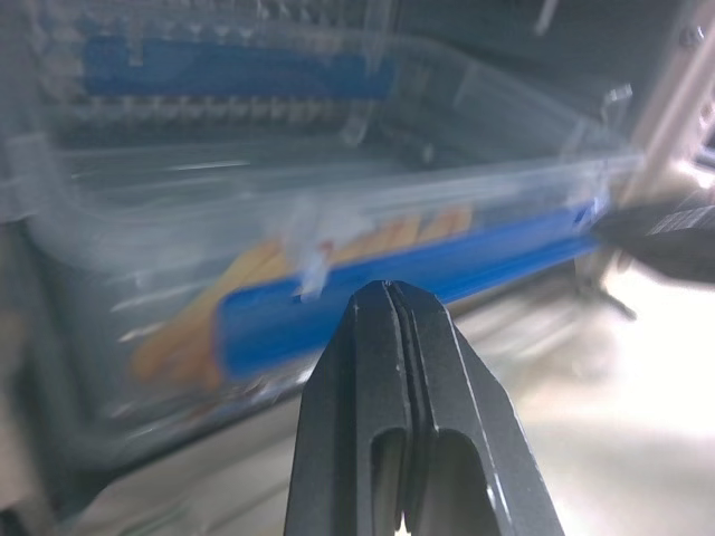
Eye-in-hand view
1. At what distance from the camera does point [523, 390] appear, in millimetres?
The camera is 200 millimetres from point [523, 390].
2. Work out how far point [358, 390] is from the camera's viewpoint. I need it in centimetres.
Around 6.3 centimetres.
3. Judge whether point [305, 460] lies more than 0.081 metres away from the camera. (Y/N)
N
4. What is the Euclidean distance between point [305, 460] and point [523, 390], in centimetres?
approx 16.6 centimetres
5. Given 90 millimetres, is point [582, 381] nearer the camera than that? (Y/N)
N
